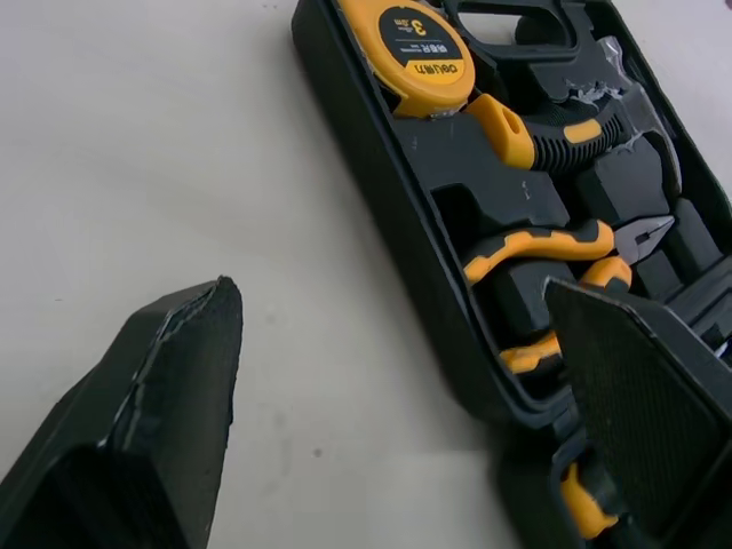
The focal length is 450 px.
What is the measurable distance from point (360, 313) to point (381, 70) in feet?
0.259

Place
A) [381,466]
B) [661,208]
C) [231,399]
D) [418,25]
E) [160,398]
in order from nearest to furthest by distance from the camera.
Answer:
[160,398] < [231,399] < [381,466] < [418,25] < [661,208]

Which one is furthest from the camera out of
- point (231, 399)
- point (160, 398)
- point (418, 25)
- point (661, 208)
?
point (661, 208)

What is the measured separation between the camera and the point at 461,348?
0.135 metres

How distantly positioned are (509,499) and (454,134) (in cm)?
12.1

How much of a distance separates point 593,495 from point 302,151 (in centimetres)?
13.8

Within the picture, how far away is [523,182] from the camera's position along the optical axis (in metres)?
0.169

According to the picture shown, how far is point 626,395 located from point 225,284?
2.94 inches

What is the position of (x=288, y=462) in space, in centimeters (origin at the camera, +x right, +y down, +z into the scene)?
(-1.9, 4.8, 11.2)

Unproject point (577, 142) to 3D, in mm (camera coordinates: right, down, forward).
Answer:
(89, -54, 188)

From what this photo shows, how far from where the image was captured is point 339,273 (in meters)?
0.136

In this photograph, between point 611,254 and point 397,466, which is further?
point 611,254

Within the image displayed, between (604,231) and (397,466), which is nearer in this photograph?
(397,466)

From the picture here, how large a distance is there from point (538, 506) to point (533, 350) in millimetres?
46

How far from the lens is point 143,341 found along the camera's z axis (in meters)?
0.062

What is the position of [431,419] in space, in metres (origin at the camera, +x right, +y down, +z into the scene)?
(0.020, 0.045, 0.135)

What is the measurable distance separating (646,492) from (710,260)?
8.03 inches

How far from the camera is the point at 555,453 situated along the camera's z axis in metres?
0.131

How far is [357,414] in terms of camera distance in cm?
12.5

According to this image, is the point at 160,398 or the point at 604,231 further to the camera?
the point at 604,231

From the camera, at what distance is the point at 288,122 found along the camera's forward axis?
0.478 feet

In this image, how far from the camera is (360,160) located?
0.148m

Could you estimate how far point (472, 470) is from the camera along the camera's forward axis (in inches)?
5.40
